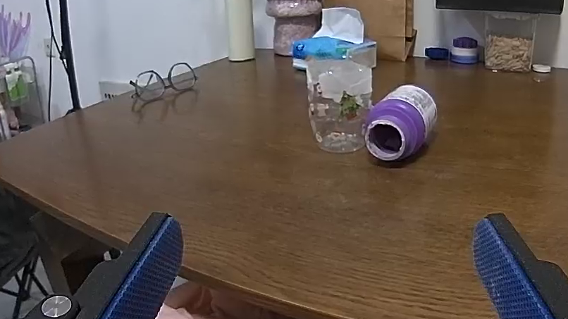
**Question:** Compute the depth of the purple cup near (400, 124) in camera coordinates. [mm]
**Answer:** Approximately 416mm

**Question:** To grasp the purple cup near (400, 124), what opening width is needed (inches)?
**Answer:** Approximately 2.6in

